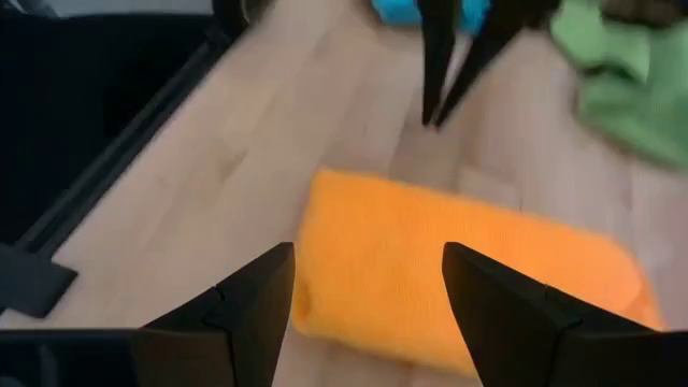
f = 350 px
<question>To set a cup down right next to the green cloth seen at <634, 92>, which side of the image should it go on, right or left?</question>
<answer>Right</answer>
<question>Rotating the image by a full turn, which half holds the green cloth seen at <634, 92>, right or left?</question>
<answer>Right</answer>
